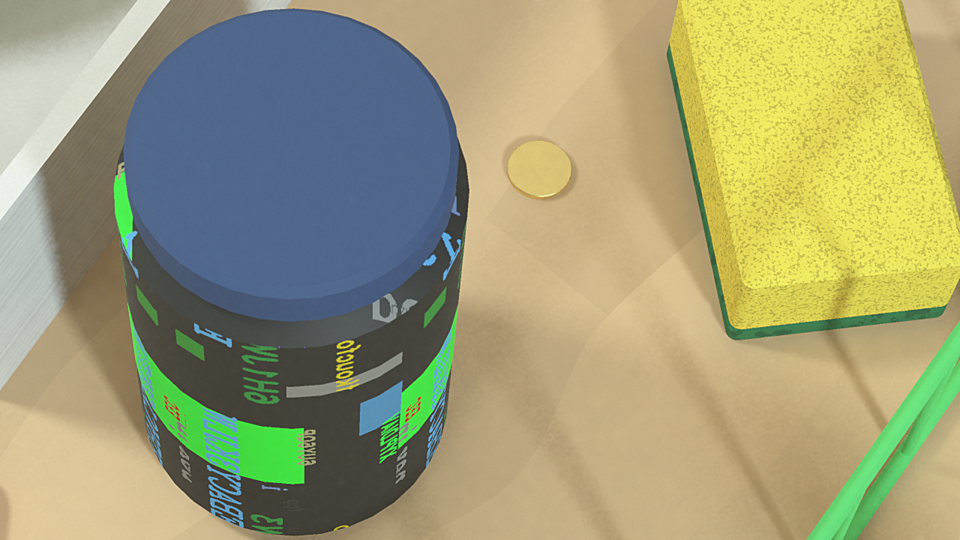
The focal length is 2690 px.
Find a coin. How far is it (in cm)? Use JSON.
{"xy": [539, 169], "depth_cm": 76.2}
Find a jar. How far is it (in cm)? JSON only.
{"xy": [292, 267], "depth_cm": 58.9}
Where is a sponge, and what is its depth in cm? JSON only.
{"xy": [814, 163], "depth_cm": 73.0}
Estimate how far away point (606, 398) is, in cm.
73.2
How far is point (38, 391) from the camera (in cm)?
72.4
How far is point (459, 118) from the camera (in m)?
0.770
